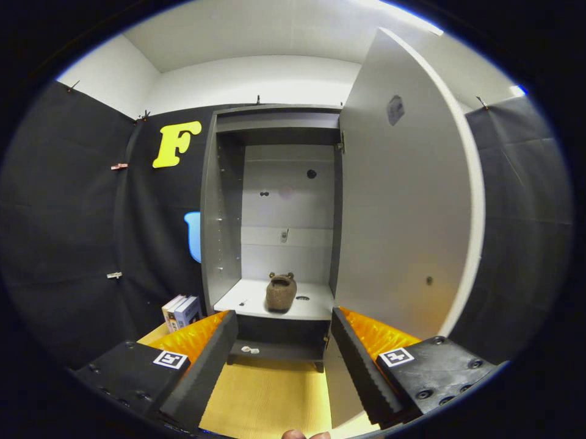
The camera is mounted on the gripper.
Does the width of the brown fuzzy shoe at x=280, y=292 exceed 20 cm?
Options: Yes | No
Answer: No
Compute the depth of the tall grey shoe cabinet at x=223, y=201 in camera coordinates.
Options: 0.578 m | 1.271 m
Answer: 0.578 m
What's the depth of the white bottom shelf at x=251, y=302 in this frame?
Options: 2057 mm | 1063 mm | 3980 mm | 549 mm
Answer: 549 mm
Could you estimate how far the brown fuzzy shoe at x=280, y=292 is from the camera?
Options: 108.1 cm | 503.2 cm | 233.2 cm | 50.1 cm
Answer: 50.1 cm
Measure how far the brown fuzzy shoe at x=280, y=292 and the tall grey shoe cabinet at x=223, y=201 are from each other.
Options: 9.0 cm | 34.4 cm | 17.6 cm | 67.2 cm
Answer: 34.4 cm
